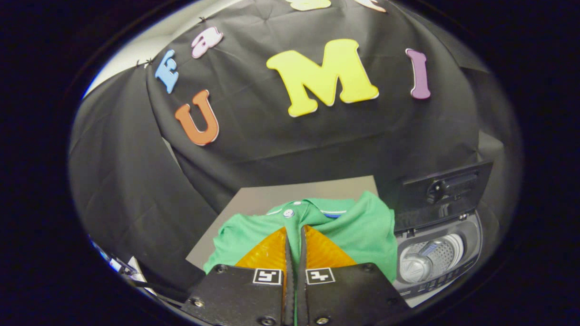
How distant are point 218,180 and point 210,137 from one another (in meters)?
0.32

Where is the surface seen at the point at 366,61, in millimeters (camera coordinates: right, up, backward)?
(282, 452, -394)

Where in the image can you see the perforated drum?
(431,260)

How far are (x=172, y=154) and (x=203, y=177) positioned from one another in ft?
0.94

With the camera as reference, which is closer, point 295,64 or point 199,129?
point 295,64

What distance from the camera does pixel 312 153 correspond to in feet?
2.21

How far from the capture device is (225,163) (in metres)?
0.79

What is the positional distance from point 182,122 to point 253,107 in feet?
1.54

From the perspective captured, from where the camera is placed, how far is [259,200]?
1.117 ft

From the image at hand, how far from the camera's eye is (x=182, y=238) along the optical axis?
0.63m

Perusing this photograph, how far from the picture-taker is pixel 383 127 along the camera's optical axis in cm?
55.0

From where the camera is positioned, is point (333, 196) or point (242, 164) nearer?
point (333, 196)

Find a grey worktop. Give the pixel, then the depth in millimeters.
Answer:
(274, 196), 343 millimeters

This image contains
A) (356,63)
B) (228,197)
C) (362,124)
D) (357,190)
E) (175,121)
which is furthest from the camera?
(228,197)

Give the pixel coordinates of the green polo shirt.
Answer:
(364,226)

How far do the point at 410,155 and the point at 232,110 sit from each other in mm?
896

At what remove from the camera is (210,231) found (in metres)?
0.27

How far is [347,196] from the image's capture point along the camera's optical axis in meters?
0.27

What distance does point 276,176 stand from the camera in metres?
0.79

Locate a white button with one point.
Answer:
(288, 213)

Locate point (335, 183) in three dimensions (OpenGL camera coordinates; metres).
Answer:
(0.099, -0.052, -0.322)
